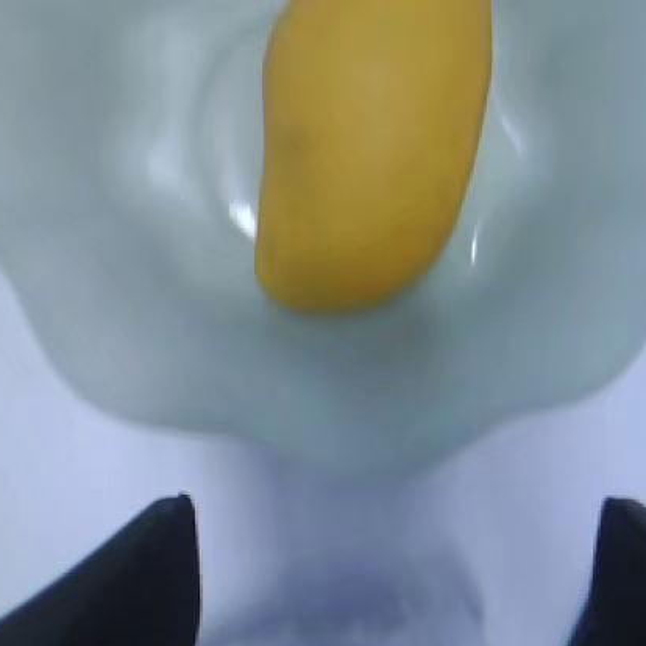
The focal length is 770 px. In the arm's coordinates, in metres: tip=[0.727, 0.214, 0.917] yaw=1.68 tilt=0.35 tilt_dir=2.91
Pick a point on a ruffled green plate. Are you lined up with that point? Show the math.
Ruffled green plate: at (114, 359)
Spot straight below the gripper: (337, 428)
Error right in the image ≈ -0.070 m
Error up in the image ≈ 0.023 m
Image right, in the arm's axes = (cos(yaw), sin(yaw)) = (cos(1.68), sin(1.68)) = (-0.109, 0.994)
Image up, in the arm's axes = (-sin(yaw), cos(yaw)) = (-0.994, -0.109)
Move = error right × image right + error up × image up = -0.070 × (-0.109, 0.994) + 0.023 × (-0.994, -0.109) = (-0.015, -0.072) m
New position = tip + move = (0.727, 0.214) + (-0.015, -0.072) = (0.712, 0.142) m
Distance to move = √((-0.015)² + (-0.072)²) = 0.074 m
Lined up (within 0.02 m)? 0.074 ≥ 0.02, so no
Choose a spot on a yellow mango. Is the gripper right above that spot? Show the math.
Yellow mango: at (370, 141)
Spot straight below the gripper: (337, 428)
Error right in the image ≈ 0.003 m
Error up in the image ≈ 0.079 m
Image right, in the arm's axes = (cos(yaw), sin(yaw)) = (cos(1.68), sin(1.68)) = (-0.109, 0.994)
Image up, in the arm's axes = (-sin(yaw), cos(yaw)) = (-0.994, -0.109)
Move = error right × image right + error up × image up = 0.003 × (-0.109, 0.994) + 0.079 × (-0.994, -0.109) = (-0.079, -0.006) m
New position = tip + move = (0.727, 0.214) + (-0.079, -0.006) = (0.648, 0.208) m
Distance to move = √((-0.079)² + (-0.006)²) = 0.079 m
Lined up (within 0.02 m)? 0.079 ≥ 0.02, so no
